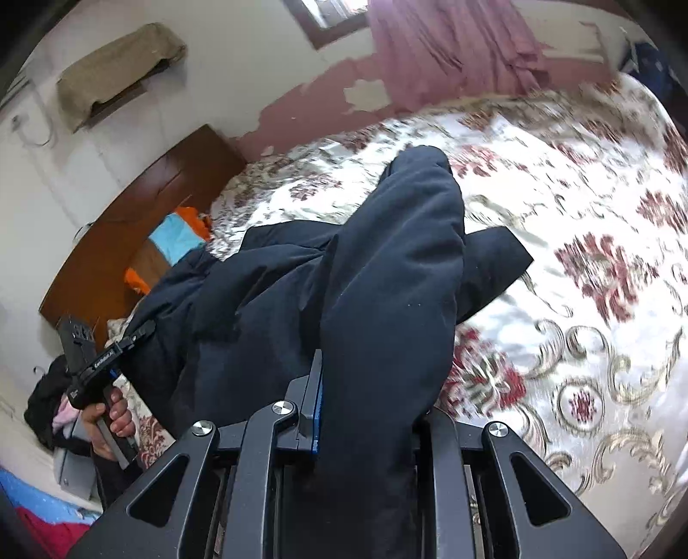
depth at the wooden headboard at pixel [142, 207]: 1024 millimetres
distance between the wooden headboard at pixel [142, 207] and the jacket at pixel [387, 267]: 1474 millimetres
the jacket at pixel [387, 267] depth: 106 millimetres
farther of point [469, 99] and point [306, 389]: point [469, 99]
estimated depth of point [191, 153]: 1223 millimetres
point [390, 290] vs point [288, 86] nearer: point [390, 290]
